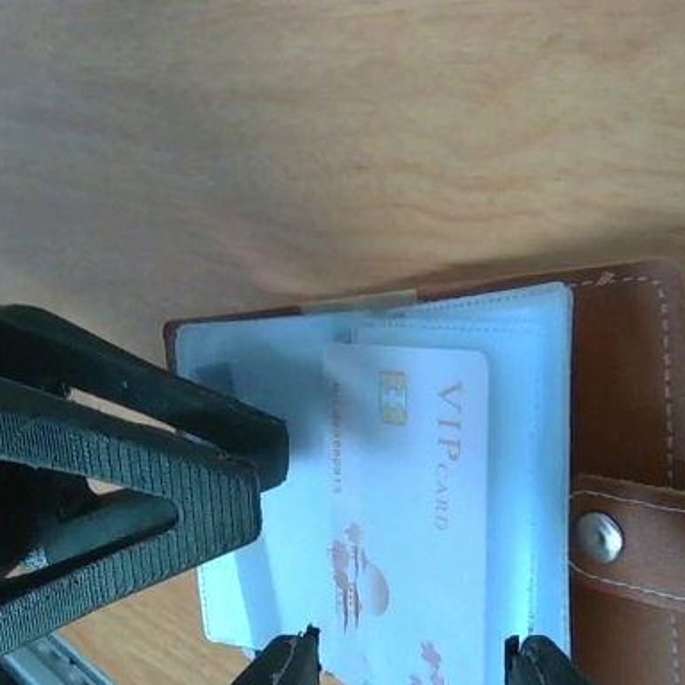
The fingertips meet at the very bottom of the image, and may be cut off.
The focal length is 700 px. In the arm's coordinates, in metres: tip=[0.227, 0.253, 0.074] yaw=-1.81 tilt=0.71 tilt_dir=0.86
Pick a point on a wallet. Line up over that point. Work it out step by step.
Wallet: pixel (668, 553)
Spot straight below the gripper: (539, 589)
Offset right in the image ≈ 0.020 m
Offset up in the image ≈ 0.008 m
Image right, in the arm's axes = (cos(yaw), sin(yaw)) = (cos(-1.81), sin(-1.81)) = (-0.237, -0.972)
Image up, in the arm's axes = (-sin(yaw), cos(yaw)) = (0.972, -0.237)
Move = offset right × image right + offset up × image up = 0.020 × (-0.237, -0.972) + 0.008 × (0.972, -0.237) = (0.003, -0.021) m
New position = tip + move = (0.227, 0.253) + (0.003, -0.021) = (0.230, 0.232) m
Length of the move = √(0.003² + (-0.021)²) = 0.021 m
Lined up to begin with (within 0.02 m)? 0.021 ≥ 0.02, so no
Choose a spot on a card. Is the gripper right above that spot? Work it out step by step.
Card: pixel (405, 432)
Spot straight below the gripper: (539, 589)
Offset right in the image ≈ -0.036 m
Offset up in the image ≈ 0.023 m
Image right, in the arm's axes = (cos(yaw), sin(yaw)) = (cos(-1.81), sin(-1.81)) = (-0.237, -0.972)
Image up, in the arm's axes = (-sin(yaw), cos(yaw)) = (0.972, -0.237)
Move = offset right × image right + offset up × image up = -0.036 × (-0.237, -0.972) + 0.023 × (0.972, -0.237) = (0.031, 0.030) m
New position = tip + move = (0.227, 0.253) + (0.031, 0.030) = (0.258, 0.283) m
Length of the move = √(0.031² + 0.030²) = 0.043 m
Lined up (within 0.02 m)? 0.043 ≥ 0.02, so no
